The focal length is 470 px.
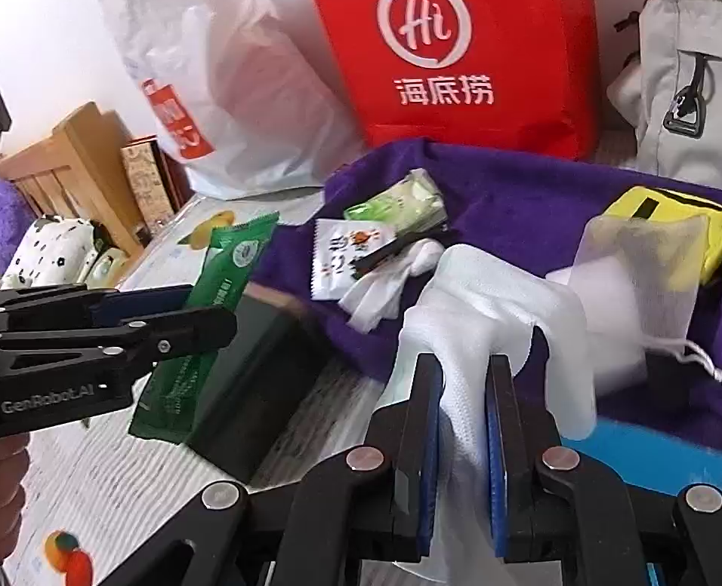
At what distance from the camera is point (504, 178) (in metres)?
0.377

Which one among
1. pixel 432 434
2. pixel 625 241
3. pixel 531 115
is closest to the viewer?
pixel 432 434

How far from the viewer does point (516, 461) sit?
75mm

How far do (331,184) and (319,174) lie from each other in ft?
0.192

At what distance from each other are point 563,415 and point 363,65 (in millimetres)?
365

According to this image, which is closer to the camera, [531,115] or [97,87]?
[531,115]

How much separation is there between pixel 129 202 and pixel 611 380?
1025 millimetres

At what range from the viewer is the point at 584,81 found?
0.327 m

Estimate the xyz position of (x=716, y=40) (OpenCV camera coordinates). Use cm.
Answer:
(24.0, -17.7, 21.7)

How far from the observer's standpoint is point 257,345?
284 mm

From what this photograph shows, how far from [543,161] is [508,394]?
302 millimetres

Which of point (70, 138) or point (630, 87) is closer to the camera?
point (630, 87)

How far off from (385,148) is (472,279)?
1.050 feet

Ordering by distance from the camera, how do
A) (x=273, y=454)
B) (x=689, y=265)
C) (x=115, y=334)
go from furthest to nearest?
(x=273, y=454) → (x=689, y=265) → (x=115, y=334)

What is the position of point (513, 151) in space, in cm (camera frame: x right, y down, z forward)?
(12.7, -11.9, 36.4)

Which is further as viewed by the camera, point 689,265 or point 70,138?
point 70,138

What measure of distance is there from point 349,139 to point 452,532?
17.87 inches

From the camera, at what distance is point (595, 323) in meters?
0.235

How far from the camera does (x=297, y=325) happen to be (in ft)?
0.977

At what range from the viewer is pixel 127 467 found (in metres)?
0.334

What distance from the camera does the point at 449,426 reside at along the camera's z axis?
101 mm

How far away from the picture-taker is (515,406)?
0.304ft

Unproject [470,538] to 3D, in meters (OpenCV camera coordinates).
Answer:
(0.022, 0.057, 0.093)
